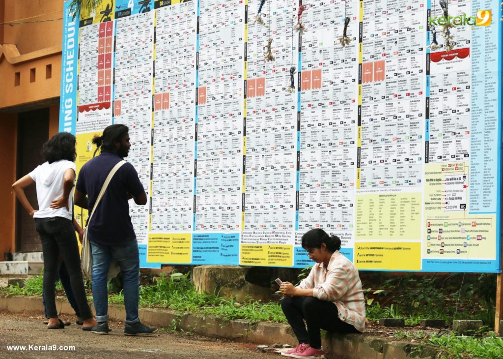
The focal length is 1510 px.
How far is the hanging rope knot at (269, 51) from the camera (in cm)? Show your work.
Opposite edges: (269, 37), (271, 61)
Real size ~ 24.1 cm
Size in pixels = sqrt((271 - 269)**2 + (61 - 37)**2) = 24 px
Distance = focal length * real size / size in pixels = 1510 * 24.1 / 24 = 1516.3 cm
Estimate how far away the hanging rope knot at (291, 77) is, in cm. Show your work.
Opposite edges: (293, 66), (290, 93)
Real size ~ 27.0 cm
Size in pixels = sqrt((293 - 290)**2 + (93 - 66)**2) = 27 px
Distance = focal length * real size / size in pixels = 1510 * 27.0 / 27 = 1510.0 cm
